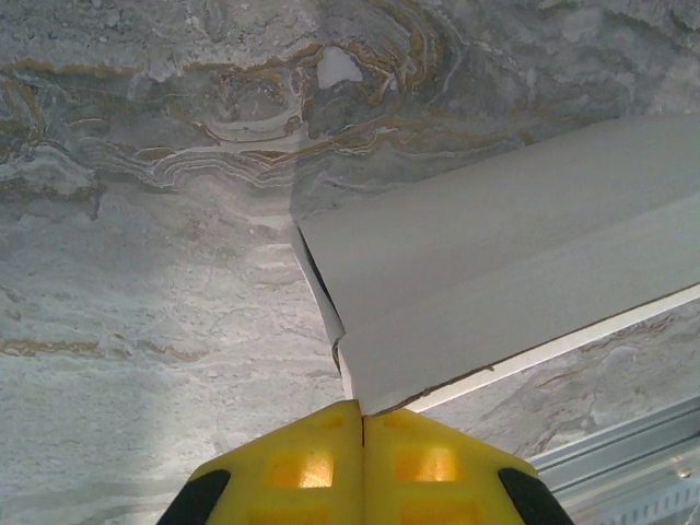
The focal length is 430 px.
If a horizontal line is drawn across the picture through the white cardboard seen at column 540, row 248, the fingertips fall below it.
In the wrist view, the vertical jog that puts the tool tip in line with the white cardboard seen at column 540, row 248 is 2.4 centimeters up.
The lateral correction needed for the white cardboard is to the right.
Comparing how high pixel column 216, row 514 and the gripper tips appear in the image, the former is lower.
